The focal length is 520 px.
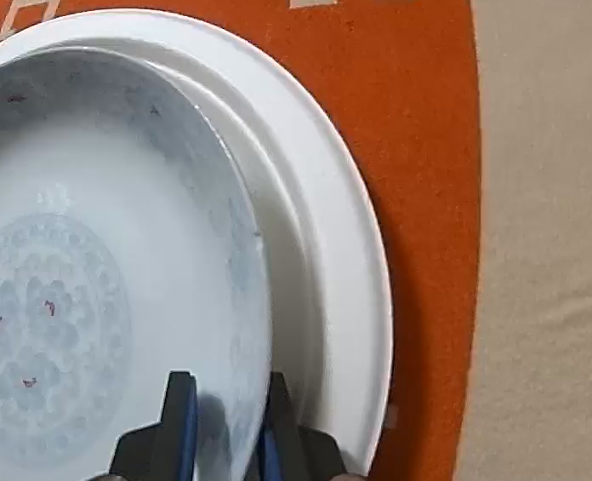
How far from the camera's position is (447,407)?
127mm

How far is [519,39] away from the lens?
5.82 inches

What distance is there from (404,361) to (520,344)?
0.032 metres

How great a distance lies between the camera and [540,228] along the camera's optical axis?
0.436 ft

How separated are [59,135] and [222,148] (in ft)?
0.215

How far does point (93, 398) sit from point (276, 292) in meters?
0.063

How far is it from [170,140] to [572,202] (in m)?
0.113

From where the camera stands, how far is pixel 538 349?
0.125m

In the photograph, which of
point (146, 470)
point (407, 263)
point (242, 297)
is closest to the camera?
point (146, 470)

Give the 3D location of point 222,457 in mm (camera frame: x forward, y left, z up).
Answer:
(110, 16, -49)

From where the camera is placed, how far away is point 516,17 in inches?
5.90

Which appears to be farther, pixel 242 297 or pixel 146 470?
pixel 242 297

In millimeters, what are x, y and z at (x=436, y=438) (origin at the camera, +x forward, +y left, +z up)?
(125, -38, -51)

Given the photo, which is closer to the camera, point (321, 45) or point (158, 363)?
point (158, 363)

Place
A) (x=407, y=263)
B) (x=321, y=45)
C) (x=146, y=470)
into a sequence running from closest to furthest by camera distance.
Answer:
(x=146, y=470)
(x=407, y=263)
(x=321, y=45)

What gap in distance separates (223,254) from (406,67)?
82 millimetres

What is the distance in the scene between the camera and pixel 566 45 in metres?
0.144

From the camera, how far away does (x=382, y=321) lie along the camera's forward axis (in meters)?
0.118

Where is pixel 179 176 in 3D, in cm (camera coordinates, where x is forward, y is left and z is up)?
(13.6, 3.1, 1.7)

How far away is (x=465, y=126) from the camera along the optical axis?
145mm

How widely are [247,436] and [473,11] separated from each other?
0.144 meters

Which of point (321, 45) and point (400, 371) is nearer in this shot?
point (400, 371)

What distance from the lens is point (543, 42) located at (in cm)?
14.6
